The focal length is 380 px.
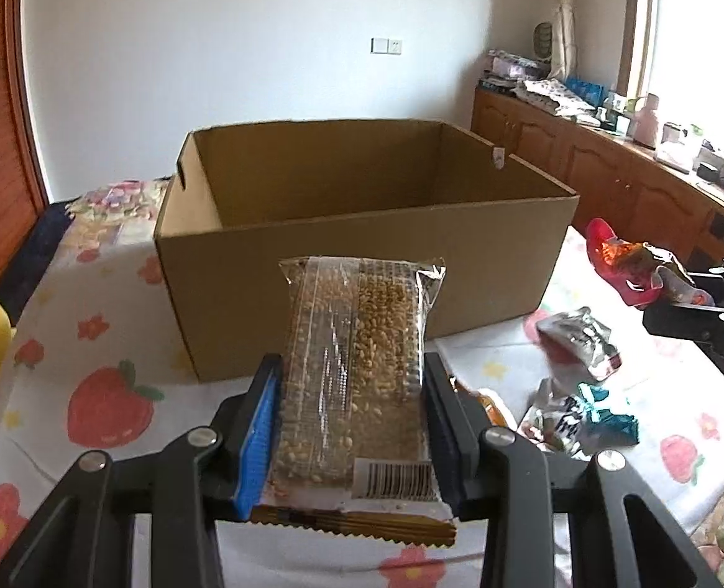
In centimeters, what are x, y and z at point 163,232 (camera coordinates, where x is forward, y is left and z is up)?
(18.5, 10.7, 3.2)

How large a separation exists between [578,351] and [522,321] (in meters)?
0.07

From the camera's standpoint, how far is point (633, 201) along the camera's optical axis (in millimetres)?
1165

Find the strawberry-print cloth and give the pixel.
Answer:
[109, 406]

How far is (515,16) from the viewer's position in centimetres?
169.5

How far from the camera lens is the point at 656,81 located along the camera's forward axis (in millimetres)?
1265

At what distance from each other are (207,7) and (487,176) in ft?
5.70

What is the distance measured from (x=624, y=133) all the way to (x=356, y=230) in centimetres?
177.5

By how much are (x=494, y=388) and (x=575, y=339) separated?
0.09 meters

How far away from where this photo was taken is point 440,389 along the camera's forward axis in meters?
0.10

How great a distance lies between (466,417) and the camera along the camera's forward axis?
0.279ft

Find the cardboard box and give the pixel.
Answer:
[358, 251]

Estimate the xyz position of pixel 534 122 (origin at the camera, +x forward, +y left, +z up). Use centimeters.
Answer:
(159.5, -84.7, 82.2)

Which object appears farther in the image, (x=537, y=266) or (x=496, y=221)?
(x=537, y=266)

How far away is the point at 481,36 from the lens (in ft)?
5.73

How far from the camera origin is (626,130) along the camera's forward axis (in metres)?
1.32

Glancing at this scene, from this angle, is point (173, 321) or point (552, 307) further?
point (552, 307)

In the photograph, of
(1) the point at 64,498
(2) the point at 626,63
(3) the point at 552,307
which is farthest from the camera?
(2) the point at 626,63

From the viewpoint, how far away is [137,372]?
0.823ft
